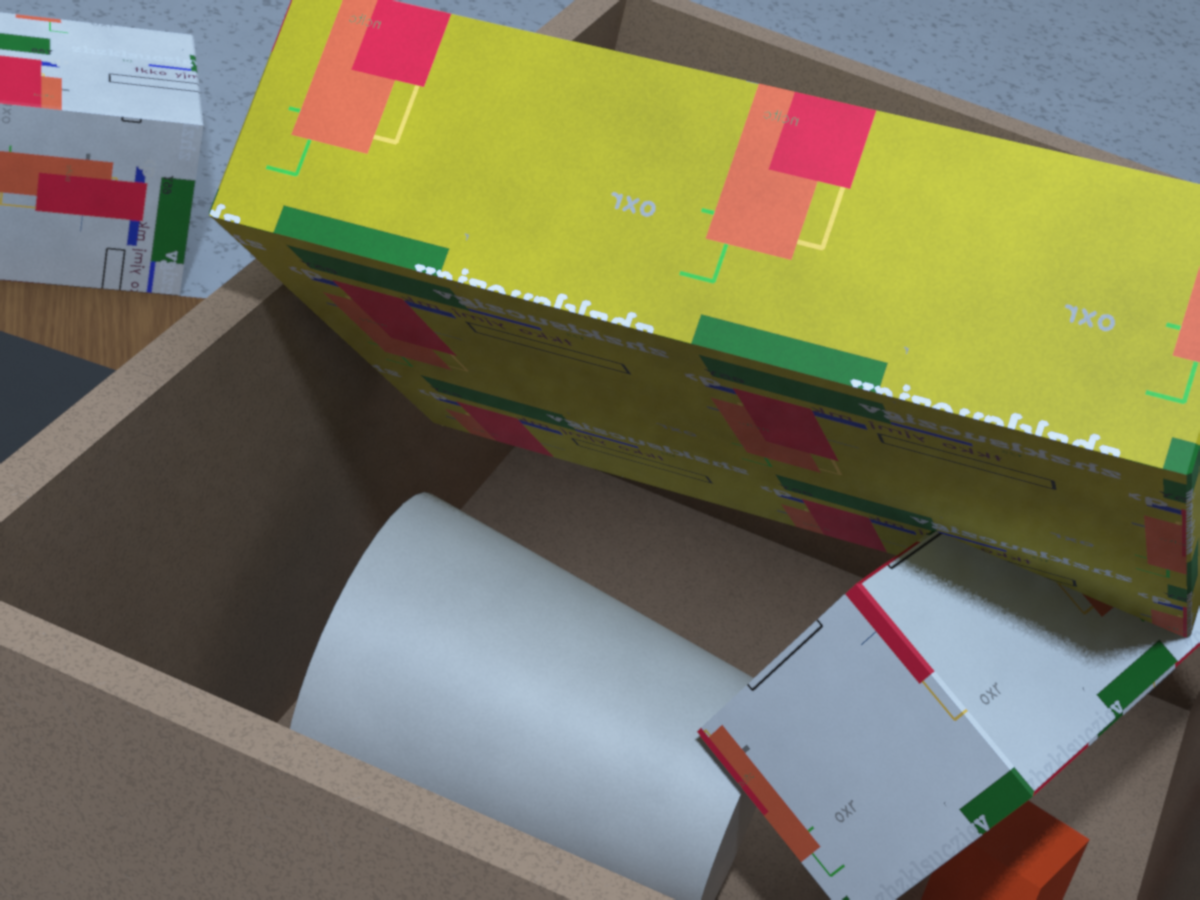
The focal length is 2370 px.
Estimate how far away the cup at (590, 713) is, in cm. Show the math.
Real span: about 10.7 cm
Endpoints: (337, 601), (732, 776)
Span in pixels = sqrt((732 - 337)^2 + (776 - 601)^2) = 432 px
Depth = focal length * real span / span in pixels = 2370 * 10.7 / 432 = 58.7 cm
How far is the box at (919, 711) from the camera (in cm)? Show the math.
Real span: about 9.0 cm
Endpoints: (782, 837), (1060, 585)
Span in pixels = sqrt((1060 - 782)^2 + (837 - 585)^2) = 375 px
Depth = focal length * real span / span in pixels = 2370 * 9.0 / 375 = 56.9 cm
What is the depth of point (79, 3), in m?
1.030
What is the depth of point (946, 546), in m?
0.551
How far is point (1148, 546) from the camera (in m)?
0.495
